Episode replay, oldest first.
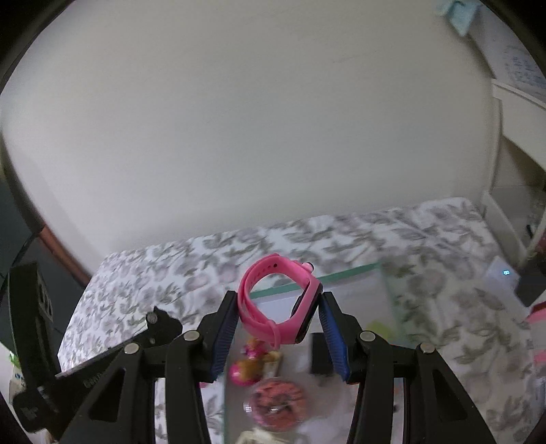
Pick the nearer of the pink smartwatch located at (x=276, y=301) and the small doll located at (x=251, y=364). Comparing how far the pink smartwatch located at (x=276, y=301) and the small doll located at (x=251, y=364) are from the camera, the nearer is the small doll.
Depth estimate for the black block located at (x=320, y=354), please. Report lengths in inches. The black block located at (x=320, y=354) appears at a camera distance of 8.1 inches.
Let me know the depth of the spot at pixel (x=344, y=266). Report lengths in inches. The distance between the camera and the spot at pixel (x=344, y=266) comes out to 12.8 inches.
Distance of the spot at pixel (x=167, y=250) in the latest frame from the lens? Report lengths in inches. The spot at pixel (x=167, y=250) in the latest frame appears at a camera distance of 21.1 inches.
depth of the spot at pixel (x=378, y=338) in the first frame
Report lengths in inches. The range from the camera to the spot at pixel (x=378, y=338) in the first frame is 2.9 inches.
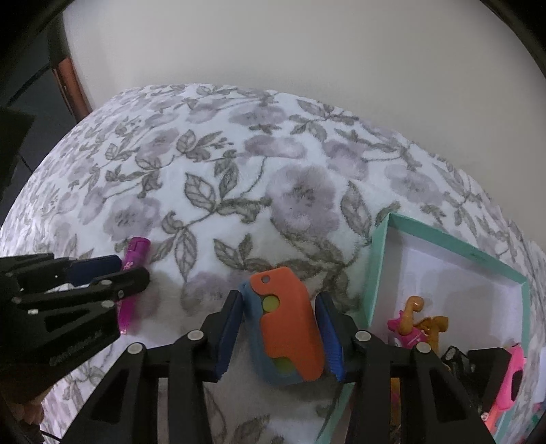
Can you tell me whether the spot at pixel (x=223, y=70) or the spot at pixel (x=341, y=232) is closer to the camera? Comparing how far the spot at pixel (x=223, y=70) and the spot at pixel (x=341, y=232) are from the camera, the nearer is the spot at pixel (x=341, y=232).
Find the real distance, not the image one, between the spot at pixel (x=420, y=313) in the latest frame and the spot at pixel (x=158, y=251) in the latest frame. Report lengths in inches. Between the spot at pixel (x=420, y=313) in the latest frame and the spot at pixel (x=158, y=251) in the latest frame, the distance is 8.4 inches.
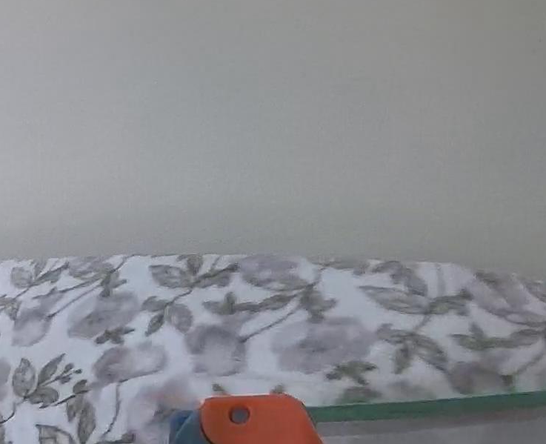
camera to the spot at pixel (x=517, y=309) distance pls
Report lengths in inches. Relative to the camera, the spot at pixel (x=517, y=309) sits at a depth of 13.6 inches.
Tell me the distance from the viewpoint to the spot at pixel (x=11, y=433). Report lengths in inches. Relative to the camera, the spot at pixel (x=11, y=433) sits at a depth of 11.9 inches.
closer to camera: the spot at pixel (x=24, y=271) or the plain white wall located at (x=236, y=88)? Comparing the spot at pixel (x=24, y=271) and the plain white wall located at (x=236, y=88), the smaller distance from the camera belongs to the plain white wall located at (x=236, y=88).
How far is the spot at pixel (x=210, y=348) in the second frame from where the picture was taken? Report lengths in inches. The depth of the spot at pixel (x=210, y=348) in the second frame is 2.7 inches.
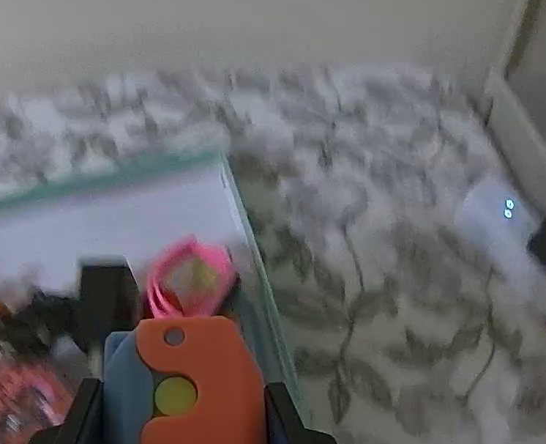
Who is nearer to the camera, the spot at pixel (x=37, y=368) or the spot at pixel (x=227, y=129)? For the spot at pixel (x=37, y=368) versus the spot at pixel (x=227, y=129), closer to the camera is the spot at pixel (x=37, y=368).
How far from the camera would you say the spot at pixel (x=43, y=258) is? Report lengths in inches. Along the camera's viewing axis, the spot at pixel (x=43, y=258) is 11.7 inches out.
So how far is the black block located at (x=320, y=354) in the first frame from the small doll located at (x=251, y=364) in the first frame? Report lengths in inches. The direct distance between the black block located at (x=320, y=354) in the first frame and the small doll located at (x=251, y=364) in the first frame works out to 3.4 inches.
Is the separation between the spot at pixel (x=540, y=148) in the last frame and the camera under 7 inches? No
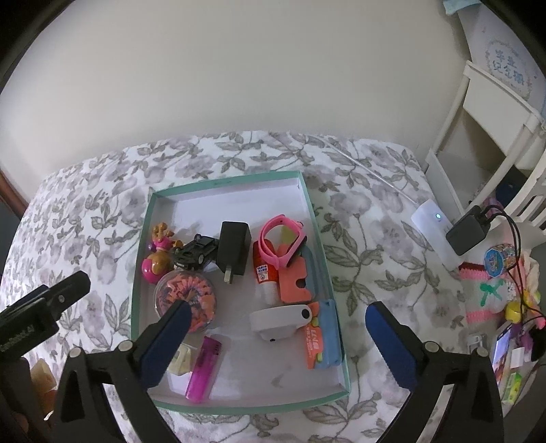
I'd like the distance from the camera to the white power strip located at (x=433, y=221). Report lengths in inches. The camera is separated from the white power strip located at (x=433, y=221) by 9.9 inches.
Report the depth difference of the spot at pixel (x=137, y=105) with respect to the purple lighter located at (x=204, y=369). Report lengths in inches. The depth of the spot at pixel (x=137, y=105) minus the depth of the purple lighter located at (x=204, y=369) comes out to 5.7 inches.
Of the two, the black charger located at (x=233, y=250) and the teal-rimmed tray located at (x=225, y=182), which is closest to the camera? Between the black charger located at (x=233, y=250) and the teal-rimmed tray located at (x=225, y=182), the lens is nearest to the black charger.
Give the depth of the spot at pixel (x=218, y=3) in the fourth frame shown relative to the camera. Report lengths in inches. Seen from the camera, the spot at pixel (x=218, y=3) in the fourth frame shown lies at a depth of 16.3 inches.
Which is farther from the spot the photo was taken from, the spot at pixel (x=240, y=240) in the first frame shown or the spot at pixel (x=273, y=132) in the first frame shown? Depth comparison of the spot at pixel (x=240, y=240) in the first frame shown and the spot at pixel (x=273, y=132) in the first frame shown: the farther is the spot at pixel (x=240, y=240) in the first frame shown.
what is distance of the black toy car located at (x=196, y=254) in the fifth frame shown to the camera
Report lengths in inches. The camera sees the black toy car located at (x=196, y=254) in the fifth frame shown at a depth of 8.1 inches.
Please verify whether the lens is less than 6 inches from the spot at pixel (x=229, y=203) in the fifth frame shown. No
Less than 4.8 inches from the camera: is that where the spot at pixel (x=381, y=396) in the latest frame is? No
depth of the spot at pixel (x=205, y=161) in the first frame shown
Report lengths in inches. Looking through the camera, the spot at pixel (x=205, y=161) in the first frame shown is about 15.9 inches away.
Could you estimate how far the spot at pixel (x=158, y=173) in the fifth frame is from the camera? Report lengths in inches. The spot at pixel (x=158, y=173) in the fifth frame sits 13.4 inches from the camera.
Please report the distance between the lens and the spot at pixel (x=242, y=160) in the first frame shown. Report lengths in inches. The depth at the spot at pixel (x=242, y=160) in the first frame shown is 15.5 inches.
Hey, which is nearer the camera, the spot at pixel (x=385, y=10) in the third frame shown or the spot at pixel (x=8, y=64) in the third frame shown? Between the spot at pixel (x=385, y=10) in the third frame shown and the spot at pixel (x=8, y=64) in the third frame shown, the lens is nearest to the spot at pixel (x=385, y=10) in the third frame shown.
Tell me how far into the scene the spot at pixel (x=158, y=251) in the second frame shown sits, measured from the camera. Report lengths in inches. The range from the camera to the spot at pixel (x=158, y=251) in the second frame shown is 6.0 inches.
